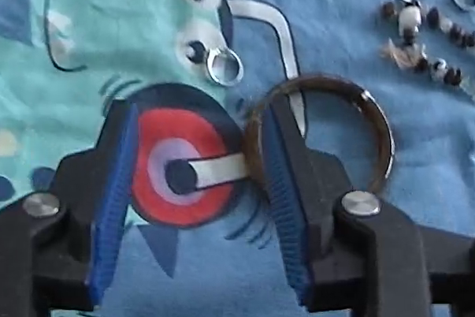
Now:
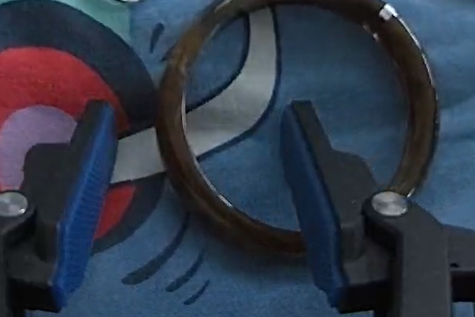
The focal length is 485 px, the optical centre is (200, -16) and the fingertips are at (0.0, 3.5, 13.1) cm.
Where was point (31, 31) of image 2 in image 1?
[169, 100]
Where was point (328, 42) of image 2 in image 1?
[332, 111]
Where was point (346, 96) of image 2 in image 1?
[344, 140]
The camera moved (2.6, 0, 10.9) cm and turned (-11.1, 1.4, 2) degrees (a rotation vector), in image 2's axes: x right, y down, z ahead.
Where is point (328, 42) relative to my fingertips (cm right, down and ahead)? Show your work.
Match in image 1: (332, 111)
Lens distortion: too large to triangulate
Depth ~ 13.1 cm
Right of the camera = (x - centre x) * depth / focal length = (328 - 200) * 13.1 / 485 = 3.5 cm
Down from the camera = (y - centre y) * depth / focal length = (42 - (-16)) * 13.1 / 485 = 1.6 cm
From the fingertips = (right, down, depth) - fingertips = (3.5, 1.6, 13.1) - (0.0, 3.5, 13.1) = (3.5, -1.9, 0.0) cm
Between the fingers? no
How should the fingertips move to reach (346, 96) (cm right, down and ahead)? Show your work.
Match in image 1: (344, 140)
Lens distortion: too large to triangulate
Depth ~ 12.4 cm
Right of the camera ~ 3.9 cm
Down from the camera ~ 3.0 cm
From the fingertips = (right, down, depth) - fingertips = (3.9, 3.0, 12.4) - (0.0, 3.5, 13.1) = (3.9, -0.5, -0.7) cm
Between the fingers? maybe
